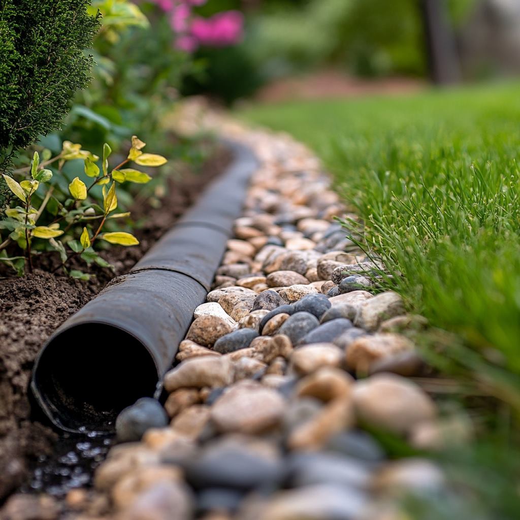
Of the pink flower at (x=218, y=29) and the tan pebble at (x=392, y=403), the one sitting further away is the pink flower.
The maximum extent of the tan pebble at (x=392, y=403) is roughly 5.6 cm.
From one end to the other, the gray pebble at (x=139, y=419) is roughly 4.1 cm.
